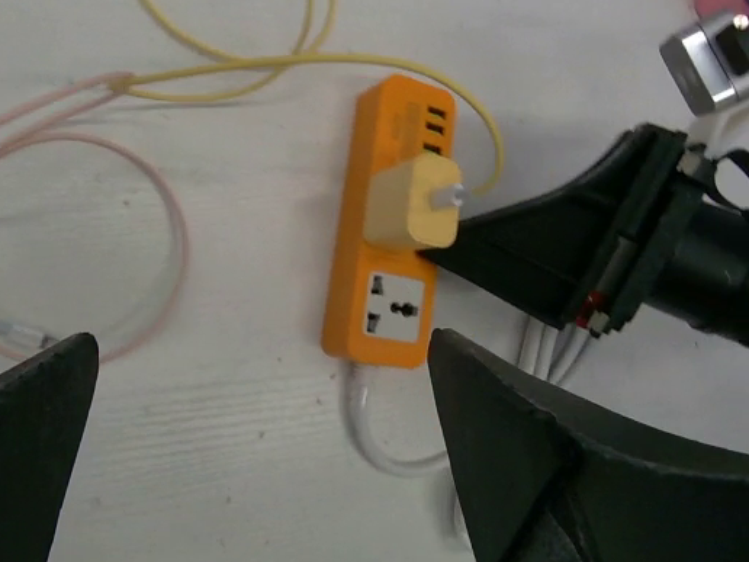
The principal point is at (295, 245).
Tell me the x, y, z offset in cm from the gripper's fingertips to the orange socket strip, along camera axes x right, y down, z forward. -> [5.3, -0.1, 14.9]
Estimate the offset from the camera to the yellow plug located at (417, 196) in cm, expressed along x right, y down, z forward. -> [5.6, -2.3, 26.0]
